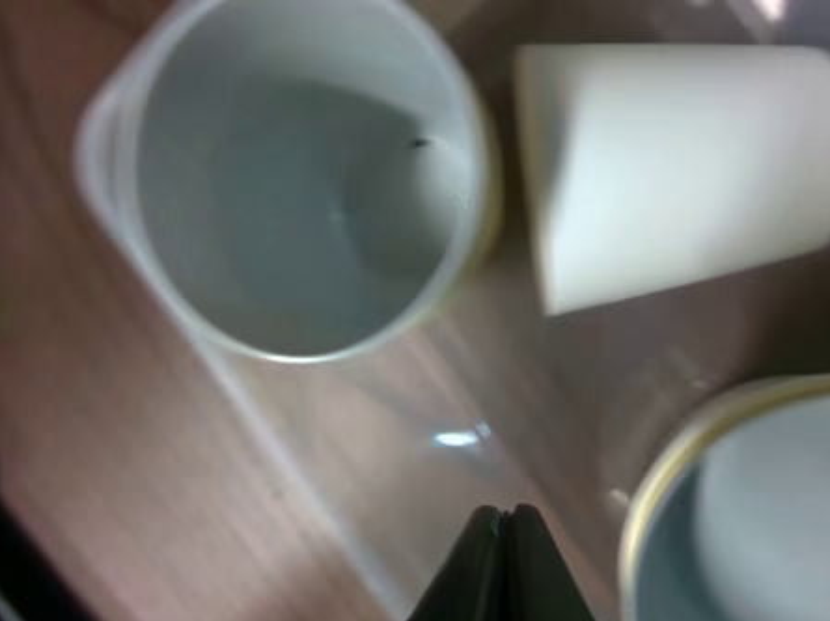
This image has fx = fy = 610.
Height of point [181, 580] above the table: 0.0 centimetres
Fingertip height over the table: 13.8 centimetres
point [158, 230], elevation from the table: 11.1 centimetres
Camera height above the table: 22.6 centimetres
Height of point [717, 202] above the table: 7.0 centimetres
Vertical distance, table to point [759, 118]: 7.1 centimetres
